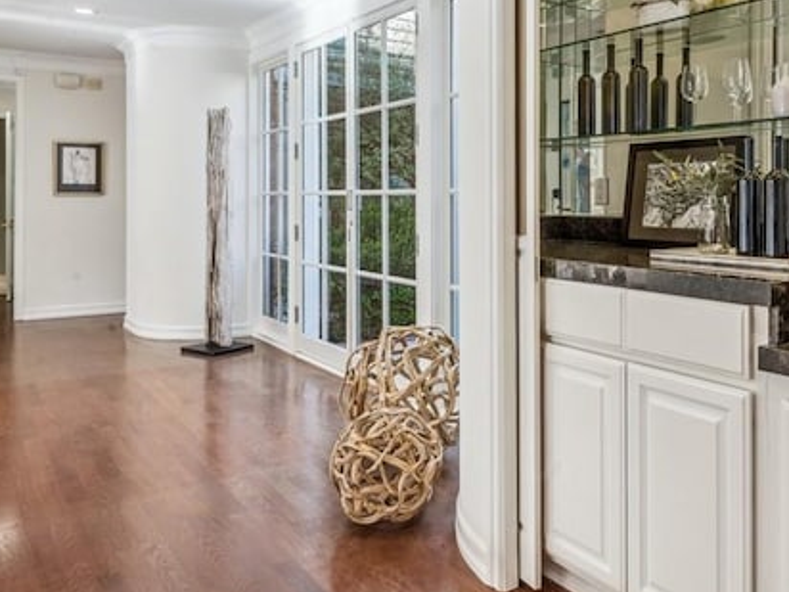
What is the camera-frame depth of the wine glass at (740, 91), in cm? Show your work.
Edge pixels: (733, 59), (741, 117)
Actual span across the line of sight: about 18.0 cm
Span in the image = sqrt((741 - 733)^2 + (117 - 59)^2) = 59 px
Focal length: about 770 px
Depth = focal length * actual span / span in the image = 770 * 18.0 / 59 = 234.9 cm
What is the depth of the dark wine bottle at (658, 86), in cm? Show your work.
Edge pixels: (659, 30), (659, 131)
Actual span across the line of sight: about 33.9 cm
Span in the image = 131 - 30 = 101 px
Depth = focal length * actual span / span in the image = 770 * 33.9 / 101 = 258.4 cm
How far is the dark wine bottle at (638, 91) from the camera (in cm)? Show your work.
Edge pixels: (637, 36), (636, 133)
Actual span across the line of sight: about 32.7 cm
Span in the image = sqrt((637 - 636)^2 + (133 - 36)^2) = 97 px
Depth = focal length * actual span / span in the image = 770 * 32.7 / 97 = 259.6 cm
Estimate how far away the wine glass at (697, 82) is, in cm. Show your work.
Edge pixels: (695, 65), (695, 104)
Actual span across the line of sight: about 12.4 cm
Span in the image = 104 - 65 = 39 px
Depth = focal length * actual span / span in the image = 770 * 12.4 / 39 = 244.8 cm
